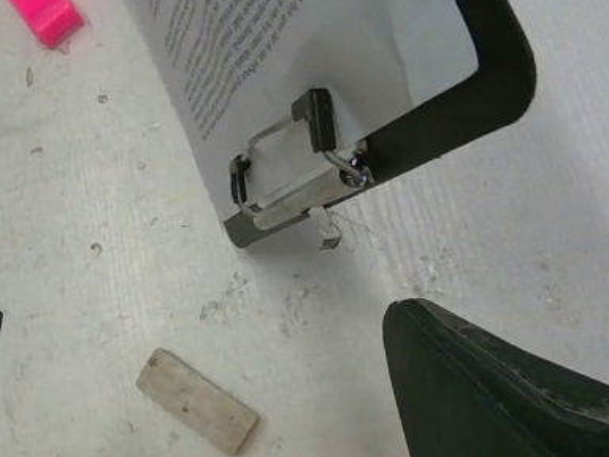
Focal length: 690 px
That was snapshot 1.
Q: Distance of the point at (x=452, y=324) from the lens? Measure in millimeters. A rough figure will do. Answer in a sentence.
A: The distance from the camera to the point at (x=452, y=324) comes out to 128 mm.
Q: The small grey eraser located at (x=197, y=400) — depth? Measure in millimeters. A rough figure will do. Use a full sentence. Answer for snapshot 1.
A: The small grey eraser located at (x=197, y=400) sits 297 mm from the camera.
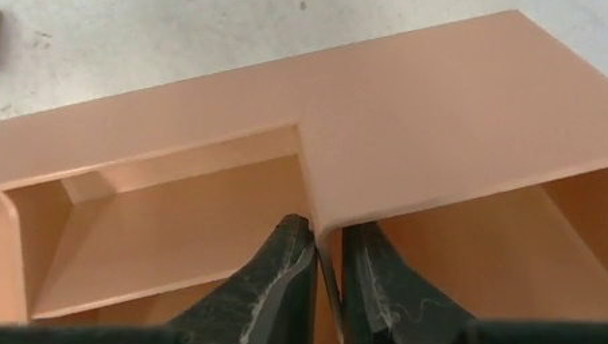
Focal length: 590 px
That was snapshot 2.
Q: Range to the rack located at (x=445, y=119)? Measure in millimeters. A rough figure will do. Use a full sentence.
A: Relative to the camera, the rack located at (x=445, y=119) sits at a depth of 140 mm.
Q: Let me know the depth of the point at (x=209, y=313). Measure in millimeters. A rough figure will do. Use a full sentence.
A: In camera coordinates, the point at (x=209, y=313) has a depth of 85 mm.
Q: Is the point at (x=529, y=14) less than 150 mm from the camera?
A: No.
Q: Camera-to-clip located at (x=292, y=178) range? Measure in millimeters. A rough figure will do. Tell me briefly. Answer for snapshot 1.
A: The depth of the clip located at (x=292, y=178) is 196 mm.
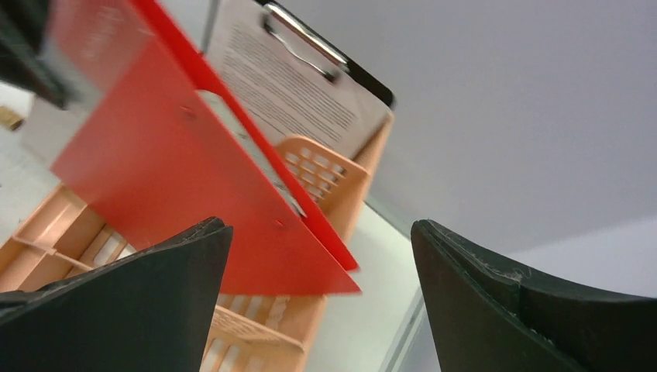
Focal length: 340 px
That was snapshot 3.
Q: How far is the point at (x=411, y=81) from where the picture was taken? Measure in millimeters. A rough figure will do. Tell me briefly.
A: The scene depth at the point at (x=411, y=81) is 446 mm.
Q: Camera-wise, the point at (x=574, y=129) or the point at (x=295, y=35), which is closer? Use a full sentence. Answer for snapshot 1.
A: The nearer to the camera, of the point at (x=574, y=129) and the point at (x=295, y=35), is the point at (x=295, y=35).
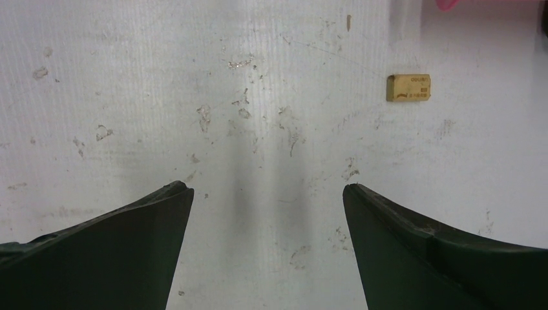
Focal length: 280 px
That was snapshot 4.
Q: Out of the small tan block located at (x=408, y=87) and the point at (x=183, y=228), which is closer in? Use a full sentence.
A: From the camera's viewpoint, the closer of the small tan block located at (x=408, y=87) and the point at (x=183, y=228) is the point at (x=183, y=228).
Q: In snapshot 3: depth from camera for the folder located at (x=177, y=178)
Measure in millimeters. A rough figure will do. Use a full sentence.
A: The range from the camera to the folder located at (x=177, y=178) is 251 mm.
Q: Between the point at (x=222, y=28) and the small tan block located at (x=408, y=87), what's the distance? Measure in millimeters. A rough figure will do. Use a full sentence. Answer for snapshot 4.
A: Going straight from the point at (x=222, y=28) to the small tan block located at (x=408, y=87) covers 157 mm.
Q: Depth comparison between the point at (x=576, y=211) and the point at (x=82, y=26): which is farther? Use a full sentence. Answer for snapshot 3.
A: Between the point at (x=576, y=211) and the point at (x=82, y=26), the greater distance from the camera belongs to the point at (x=576, y=211).
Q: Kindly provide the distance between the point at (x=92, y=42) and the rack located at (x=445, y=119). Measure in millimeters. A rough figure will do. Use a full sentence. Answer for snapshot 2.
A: As the crow flies, the point at (x=92, y=42) to the rack located at (x=445, y=119) is 110 mm.
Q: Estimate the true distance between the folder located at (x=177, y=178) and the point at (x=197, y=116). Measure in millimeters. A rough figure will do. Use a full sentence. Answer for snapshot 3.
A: The straight-line distance between the folder located at (x=177, y=178) and the point at (x=197, y=116) is 75 mm.
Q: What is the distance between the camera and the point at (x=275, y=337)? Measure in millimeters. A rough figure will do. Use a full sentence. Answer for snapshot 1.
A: Along the camera's viewing axis, the point at (x=275, y=337) is 311 mm out.
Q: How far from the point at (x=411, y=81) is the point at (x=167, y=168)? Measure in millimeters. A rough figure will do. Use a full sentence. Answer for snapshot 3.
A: Going straight from the point at (x=167, y=168) to the point at (x=411, y=81) covers 329 mm.
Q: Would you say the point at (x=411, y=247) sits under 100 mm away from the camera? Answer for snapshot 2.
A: No.
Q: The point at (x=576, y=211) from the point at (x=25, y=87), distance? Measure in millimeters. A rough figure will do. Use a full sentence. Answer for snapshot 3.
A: The 3D distance between the point at (x=576, y=211) and the point at (x=25, y=87) comes to 590 mm.
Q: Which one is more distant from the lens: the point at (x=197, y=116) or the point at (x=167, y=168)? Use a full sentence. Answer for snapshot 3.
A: When the point at (x=197, y=116) and the point at (x=167, y=168) are compared by camera distance, the farther is the point at (x=167, y=168).
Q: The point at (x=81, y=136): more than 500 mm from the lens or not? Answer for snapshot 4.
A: No.
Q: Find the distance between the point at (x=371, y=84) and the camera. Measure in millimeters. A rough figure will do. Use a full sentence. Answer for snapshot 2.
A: In camera coordinates, the point at (x=371, y=84) has a depth of 163 mm.
